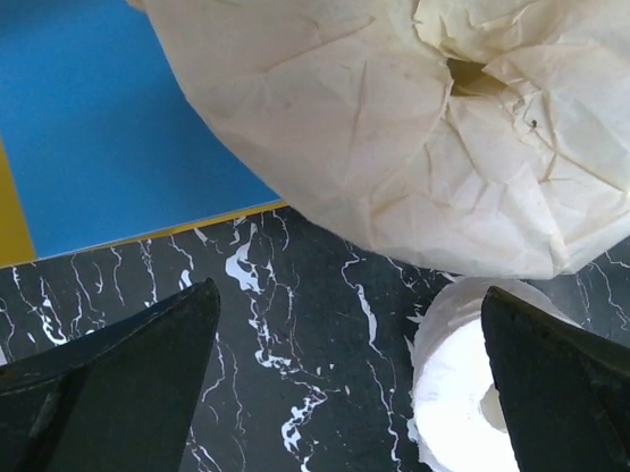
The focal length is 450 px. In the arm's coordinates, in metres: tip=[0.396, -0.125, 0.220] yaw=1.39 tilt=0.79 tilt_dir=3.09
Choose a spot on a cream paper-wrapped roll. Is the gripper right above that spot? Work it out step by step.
Cream paper-wrapped roll: at (490, 120)
Where the gripper would land: (388, 240)
Gap right in the picture ≈ 0.035 m
Gap up in the picture ≈ 0.046 m
Picture right, in the arm's axes = (cos(yaw), sin(yaw)) = (cos(1.39), sin(1.39)) = (0.180, 0.984)
Picture up, in the arm's axes = (-sin(yaw), cos(yaw)) = (-0.984, 0.180)
Move = gap right × picture right + gap up × picture up = 0.035 × (0.180, 0.984) + 0.046 × (-0.984, 0.180) = (-0.039, 0.043) m
Target = tip + move = (0.396, -0.125) + (-0.039, 0.043) = (0.357, -0.082) m
Distance to move = √((-0.039)² + 0.043²) = 0.058 m
Lined up (within 0.02 m)? 0.058 ≥ 0.02, so no
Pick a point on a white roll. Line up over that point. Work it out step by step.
White roll: at (465, 446)
Where the gripper would land: (388, 240)
Gap right in the picture ≈ 0.052 m
Gap up in the picture ≈ -0.110 m
Picture right, in the arm's axes = (cos(yaw), sin(yaw)) = (cos(1.39), sin(1.39)) = (0.180, 0.984)
Picture up, in the arm's axes = (-sin(yaw), cos(yaw)) = (-0.984, 0.180)
Move = gap right × picture right + gap up × picture up = 0.052 × (0.180, 0.984) + (-0.110) × (-0.984, 0.180) = (0.118, 0.031) m
Target = tip + move = (0.396, -0.125) + (0.118, 0.031) = (0.514, -0.094) m
Distance to move = √(0.118² + 0.031²) = 0.122 m
Lined up already (within 0.02 m)? 0.122 ≥ 0.02, so no
